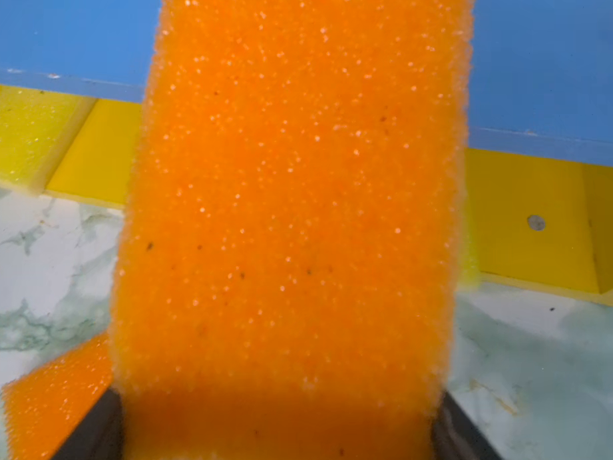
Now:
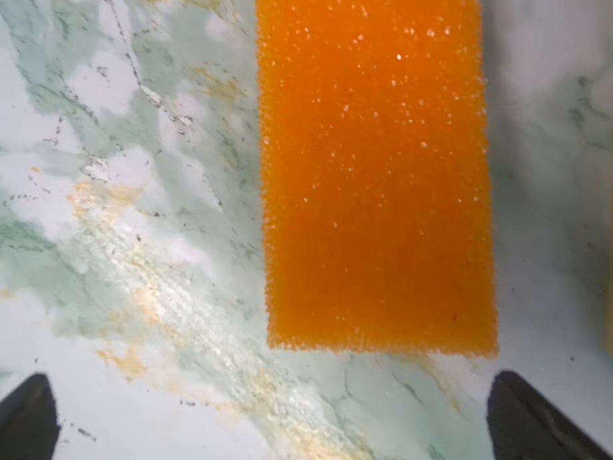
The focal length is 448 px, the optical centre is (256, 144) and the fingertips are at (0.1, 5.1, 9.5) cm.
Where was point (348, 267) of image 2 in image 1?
out of view
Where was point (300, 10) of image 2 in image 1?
[31, 399]
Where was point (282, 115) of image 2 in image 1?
out of view
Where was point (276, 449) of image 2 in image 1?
out of view
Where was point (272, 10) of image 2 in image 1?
[13, 406]
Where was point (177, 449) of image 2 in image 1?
out of view
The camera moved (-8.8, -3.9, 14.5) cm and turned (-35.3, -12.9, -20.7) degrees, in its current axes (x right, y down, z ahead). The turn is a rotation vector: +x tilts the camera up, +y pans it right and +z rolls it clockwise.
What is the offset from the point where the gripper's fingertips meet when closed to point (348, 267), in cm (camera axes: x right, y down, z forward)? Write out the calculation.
Same point in image 1: out of view, so can't triangulate
Estimated depth ≈ 14.3 cm
Right of the camera ≈ 2.9 cm
Down from the camera ≈ 3.6 cm
Offset = (right, down, depth) - fingertips = (2.9, 3.6, 14.3) - (0.1, 5.1, 9.5) = (2.8, -1.5, 4.8) cm
Would closing now pinch that exact spot? no
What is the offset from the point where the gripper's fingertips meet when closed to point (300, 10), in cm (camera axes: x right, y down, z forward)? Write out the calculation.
Same point in image 1: (31, 399)
Lens distortion: small
Corrected for the turn = (31, 399) rotated by (35.3, 12.9, 20.7) degrees = (144, 35)
Parallax in x = 144 - 300 = -156 px
Pixels from centre = 144 - 256 = -112 px
Depth = (focal length × move right - pixels from centre × move ahead) / parallax = (448 × (-8.8) - (-112) × 14.5) / (-156) = (-3942.4 - (-1624)) / (-156) = -2318.4 / (-156) = 14.9 cm
Right of the camera ≈ 1.5 cm
Down from the camera ≈ -4.2 cm
Offset = (right, down, depth) - fingertips = (1.5, -4.2, 14.9) - (0.1, 5.1, 9.5) = (1.4, -9.3, 5.4) cm
Would closing now pinch that exact spot? no
